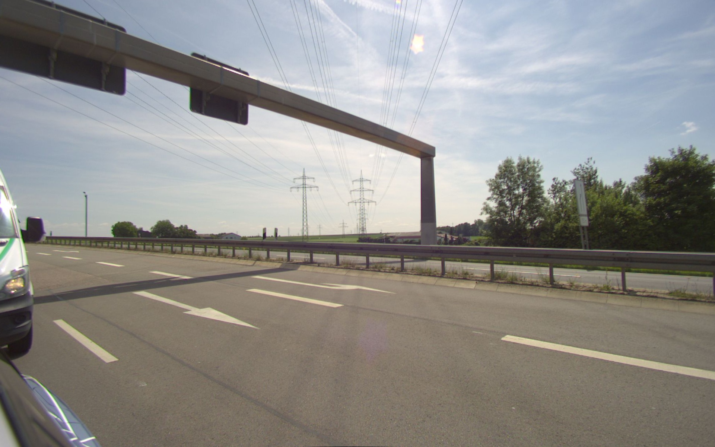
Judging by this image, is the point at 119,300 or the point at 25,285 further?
the point at 119,300

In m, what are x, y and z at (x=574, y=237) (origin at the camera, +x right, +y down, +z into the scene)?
(18.85, 1.22, 31.55)

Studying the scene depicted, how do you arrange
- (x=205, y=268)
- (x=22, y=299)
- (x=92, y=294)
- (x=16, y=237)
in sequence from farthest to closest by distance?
(x=205, y=268)
(x=92, y=294)
(x=16, y=237)
(x=22, y=299)

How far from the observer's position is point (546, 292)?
7.49 m

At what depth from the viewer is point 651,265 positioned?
6.79 meters

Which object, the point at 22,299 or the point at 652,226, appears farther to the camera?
the point at 652,226

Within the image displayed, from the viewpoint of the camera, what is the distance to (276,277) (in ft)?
36.1

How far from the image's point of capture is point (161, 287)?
9508 mm

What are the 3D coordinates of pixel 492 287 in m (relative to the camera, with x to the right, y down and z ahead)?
(3.11, 1.41, 8.20)

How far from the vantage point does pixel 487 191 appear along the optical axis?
38.4 metres

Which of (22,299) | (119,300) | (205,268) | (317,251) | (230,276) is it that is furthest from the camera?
(205,268)

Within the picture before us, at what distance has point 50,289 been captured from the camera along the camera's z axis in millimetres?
9509

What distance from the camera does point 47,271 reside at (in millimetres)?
13931

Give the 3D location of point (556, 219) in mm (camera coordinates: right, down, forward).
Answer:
(18544, -226, 33642)

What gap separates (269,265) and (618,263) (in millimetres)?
10608

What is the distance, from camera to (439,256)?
9.70 metres

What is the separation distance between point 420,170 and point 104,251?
22.3m

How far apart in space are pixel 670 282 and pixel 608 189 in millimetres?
31346

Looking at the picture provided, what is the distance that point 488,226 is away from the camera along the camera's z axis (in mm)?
39632

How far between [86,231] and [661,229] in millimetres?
47097

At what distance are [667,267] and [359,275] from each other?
6851 millimetres

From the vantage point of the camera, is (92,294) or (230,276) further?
(230,276)

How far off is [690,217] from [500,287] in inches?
1277
